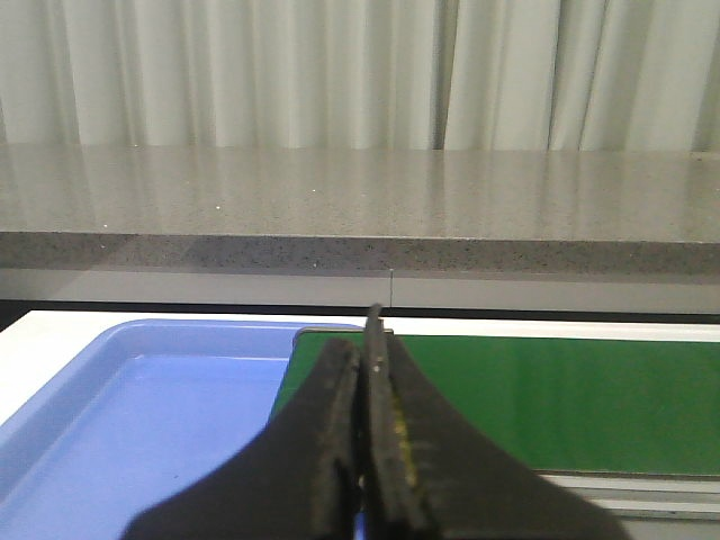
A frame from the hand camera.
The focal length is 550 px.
As seen in the photo, which lies farther from the camera: the surface at (x=86, y=51) or the surface at (x=420, y=458)?
the surface at (x=86, y=51)
Measure the surface at (x=280, y=19) to the surface at (x=86, y=51), straight line. (Unit: millimeters)
394 mm
Can you tell if the surface at (x=394, y=132) is more than 500 mm away from the camera? Reply YES or NO.
YES
Find the depth of the surface at (x=316, y=286). (Unit: millimeters)
620 mm
i need the depth for the surface at (x=360, y=246)
(Unit: millimeters)
597 mm
i need the depth for the surface at (x=280, y=19)
(Unit: millimeters)
1103 mm
